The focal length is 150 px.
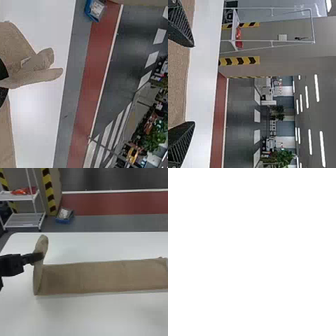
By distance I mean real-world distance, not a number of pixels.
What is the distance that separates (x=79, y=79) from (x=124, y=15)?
1.56m

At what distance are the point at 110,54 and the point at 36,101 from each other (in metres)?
2.69

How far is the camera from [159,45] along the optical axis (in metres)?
7.04

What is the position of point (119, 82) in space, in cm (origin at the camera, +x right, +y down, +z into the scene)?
(89.2, -4.7, 412.7)

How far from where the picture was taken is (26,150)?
53.6 centimetres

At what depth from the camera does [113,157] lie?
739.2cm

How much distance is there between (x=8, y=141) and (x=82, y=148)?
3.54 m

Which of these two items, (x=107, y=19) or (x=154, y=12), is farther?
(x=154, y=12)

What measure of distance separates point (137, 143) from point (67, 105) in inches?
344.37

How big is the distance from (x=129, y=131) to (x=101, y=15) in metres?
7.32

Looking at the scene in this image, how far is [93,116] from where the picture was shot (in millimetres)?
3466

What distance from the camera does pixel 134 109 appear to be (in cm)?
708.2

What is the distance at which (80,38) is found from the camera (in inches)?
80.84

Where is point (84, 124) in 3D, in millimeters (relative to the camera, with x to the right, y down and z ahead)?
(-4, 869, 3262)

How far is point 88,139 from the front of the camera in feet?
12.25

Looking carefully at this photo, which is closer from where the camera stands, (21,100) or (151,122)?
(21,100)

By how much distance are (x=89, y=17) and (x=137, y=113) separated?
6961 millimetres

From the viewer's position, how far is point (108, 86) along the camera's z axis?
141.12 inches

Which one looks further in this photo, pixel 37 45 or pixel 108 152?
pixel 108 152

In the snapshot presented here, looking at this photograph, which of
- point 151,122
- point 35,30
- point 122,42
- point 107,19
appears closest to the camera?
point 35,30

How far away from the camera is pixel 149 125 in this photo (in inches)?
405.48

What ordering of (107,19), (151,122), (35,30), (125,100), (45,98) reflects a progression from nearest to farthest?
(35,30) → (45,98) → (107,19) → (125,100) → (151,122)

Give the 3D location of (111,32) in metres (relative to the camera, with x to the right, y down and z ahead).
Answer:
(0.454, -0.894, 2.727)
